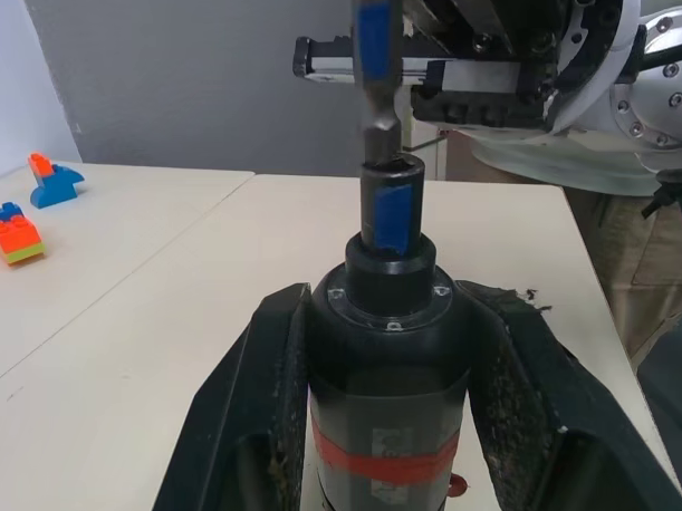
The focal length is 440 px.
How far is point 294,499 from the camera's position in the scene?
0.067m

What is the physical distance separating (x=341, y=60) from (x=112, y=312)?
27.4 cm

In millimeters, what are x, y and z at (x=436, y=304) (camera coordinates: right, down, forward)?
(17, 9, 80)

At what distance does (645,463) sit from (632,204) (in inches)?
23.94

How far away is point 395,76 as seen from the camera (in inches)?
2.64

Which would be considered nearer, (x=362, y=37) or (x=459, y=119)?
(x=362, y=37)

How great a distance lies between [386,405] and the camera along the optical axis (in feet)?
0.257

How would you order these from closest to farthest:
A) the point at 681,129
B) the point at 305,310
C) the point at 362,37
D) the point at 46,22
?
the point at 362,37, the point at 305,310, the point at 681,129, the point at 46,22

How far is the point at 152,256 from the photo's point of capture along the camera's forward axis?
39.7 centimetres

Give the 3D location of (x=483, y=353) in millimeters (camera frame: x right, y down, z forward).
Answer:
(26, 18, 79)

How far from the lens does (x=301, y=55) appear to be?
0.135m

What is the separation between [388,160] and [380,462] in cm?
5.9

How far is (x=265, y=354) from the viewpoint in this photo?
6.8 centimetres

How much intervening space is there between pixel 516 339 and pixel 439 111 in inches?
2.73

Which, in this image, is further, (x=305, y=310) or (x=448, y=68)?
(x=448, y=68)

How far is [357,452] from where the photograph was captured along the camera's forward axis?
87mm

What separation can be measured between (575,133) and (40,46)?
777 millimetres

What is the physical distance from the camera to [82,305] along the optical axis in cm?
33.5

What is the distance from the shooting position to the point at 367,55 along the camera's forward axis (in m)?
0.065

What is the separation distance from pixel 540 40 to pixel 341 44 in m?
0.058

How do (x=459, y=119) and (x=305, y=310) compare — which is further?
(x=459, y=119)

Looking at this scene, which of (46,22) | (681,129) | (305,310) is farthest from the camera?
(46,22)

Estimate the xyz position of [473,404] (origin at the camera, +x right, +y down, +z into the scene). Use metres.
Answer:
(0.026, 0.030, 0.086)
